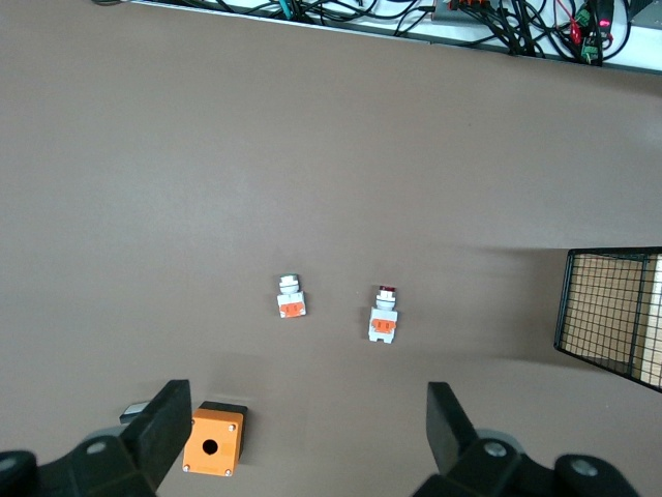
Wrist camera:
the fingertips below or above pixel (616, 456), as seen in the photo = above
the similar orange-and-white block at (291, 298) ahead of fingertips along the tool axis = 42.4cm
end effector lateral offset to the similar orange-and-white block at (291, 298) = left by 5.4cm
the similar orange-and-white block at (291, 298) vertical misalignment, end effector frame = down by 4.2cm
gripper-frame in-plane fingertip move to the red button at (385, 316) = right by 8.4cm; down by 6.6cm
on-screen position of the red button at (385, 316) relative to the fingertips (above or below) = above
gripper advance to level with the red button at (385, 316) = 41.6cm
